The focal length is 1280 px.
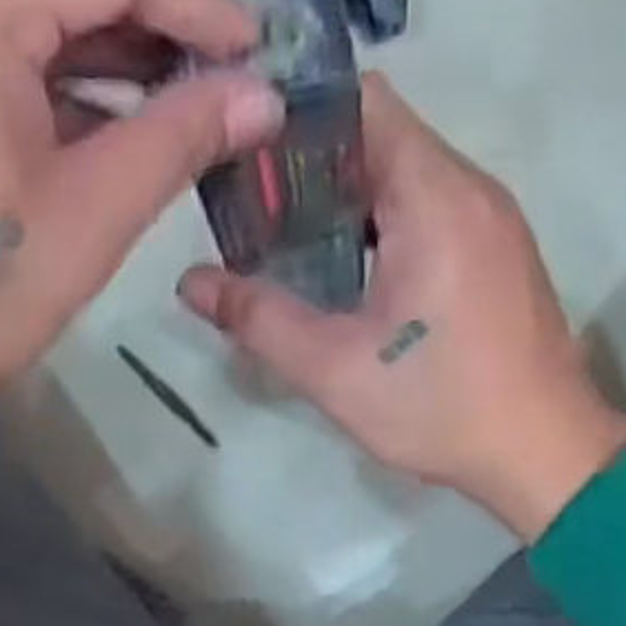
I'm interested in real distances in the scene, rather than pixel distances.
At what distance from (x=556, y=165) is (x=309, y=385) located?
0.251 metres

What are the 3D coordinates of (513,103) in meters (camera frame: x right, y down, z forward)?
(0.088, -0.092, 0.595)

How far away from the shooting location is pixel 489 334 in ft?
1.244

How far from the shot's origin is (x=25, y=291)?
26.1cm

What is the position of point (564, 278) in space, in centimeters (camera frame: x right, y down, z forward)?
(11.2, -1.4, 59.1)

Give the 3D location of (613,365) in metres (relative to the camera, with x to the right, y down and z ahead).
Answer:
(0.134, 0.024, 0.586)

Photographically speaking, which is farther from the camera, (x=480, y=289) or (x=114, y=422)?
(x=114, y=422)

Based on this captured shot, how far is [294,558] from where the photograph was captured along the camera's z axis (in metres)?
0.564

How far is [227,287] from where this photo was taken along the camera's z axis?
0.402 m

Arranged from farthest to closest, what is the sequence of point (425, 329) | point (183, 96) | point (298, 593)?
1. point (298, 593)
2. point (425, 329)
3. point (183, 96)

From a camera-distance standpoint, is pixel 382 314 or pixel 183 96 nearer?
pixel 183 96

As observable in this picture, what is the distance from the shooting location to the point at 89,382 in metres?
0.567

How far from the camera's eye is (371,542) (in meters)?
0.567

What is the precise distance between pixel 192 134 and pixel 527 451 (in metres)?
0.147

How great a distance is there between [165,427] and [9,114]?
0.327 metres

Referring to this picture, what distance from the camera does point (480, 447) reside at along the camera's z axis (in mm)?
376

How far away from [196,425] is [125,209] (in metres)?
0.299

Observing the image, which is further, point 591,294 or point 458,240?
point 591,294

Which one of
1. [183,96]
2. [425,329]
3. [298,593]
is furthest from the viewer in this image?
[298,593]

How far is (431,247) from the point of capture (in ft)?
1.243

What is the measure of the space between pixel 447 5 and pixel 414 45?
0.024 m

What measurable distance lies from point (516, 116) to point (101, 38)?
12.28 inches

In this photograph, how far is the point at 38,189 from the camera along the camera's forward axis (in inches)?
10.21
